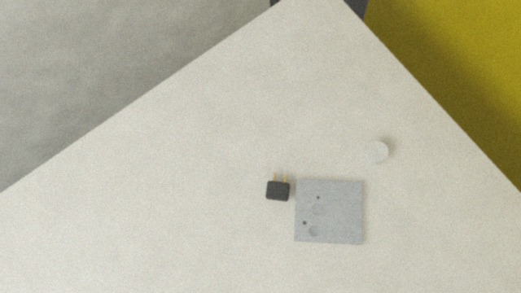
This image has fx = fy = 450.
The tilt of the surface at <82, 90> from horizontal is 90°.
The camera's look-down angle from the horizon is 74°.
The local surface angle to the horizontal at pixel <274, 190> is 0°.
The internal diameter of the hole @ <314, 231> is 1.8 centimetres.
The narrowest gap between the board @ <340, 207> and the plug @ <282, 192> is 1.0 centimetres.
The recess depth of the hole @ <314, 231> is 0.6 centimetres.
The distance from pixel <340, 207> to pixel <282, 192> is 10.2 centimetres.
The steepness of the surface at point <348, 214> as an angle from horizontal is 0°.
